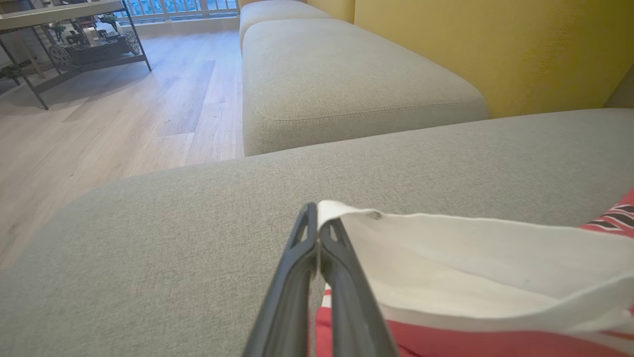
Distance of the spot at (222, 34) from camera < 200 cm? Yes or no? no
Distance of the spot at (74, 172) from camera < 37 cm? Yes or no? no
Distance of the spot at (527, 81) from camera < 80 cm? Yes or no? yes
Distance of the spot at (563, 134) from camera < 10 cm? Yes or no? no
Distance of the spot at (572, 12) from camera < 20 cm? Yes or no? no
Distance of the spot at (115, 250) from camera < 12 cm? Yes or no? no
